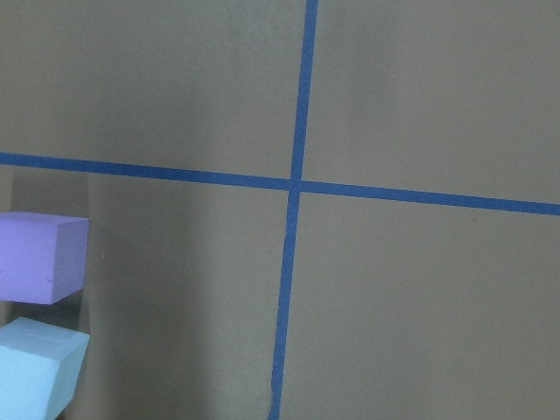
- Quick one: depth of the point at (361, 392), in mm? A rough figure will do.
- approx. 392 mm
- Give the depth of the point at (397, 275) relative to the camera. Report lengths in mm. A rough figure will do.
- approx. 390 mm
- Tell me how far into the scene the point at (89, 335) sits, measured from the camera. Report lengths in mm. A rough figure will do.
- approx. 378 mm
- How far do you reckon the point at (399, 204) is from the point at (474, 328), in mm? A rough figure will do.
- approx. 132 mm
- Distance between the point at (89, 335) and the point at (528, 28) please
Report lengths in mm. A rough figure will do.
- approx. 472 mm
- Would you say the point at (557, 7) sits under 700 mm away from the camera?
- yes
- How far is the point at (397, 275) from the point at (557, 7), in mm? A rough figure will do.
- approx. 280 mm
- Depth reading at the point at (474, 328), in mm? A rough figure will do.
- approx. 396 mm
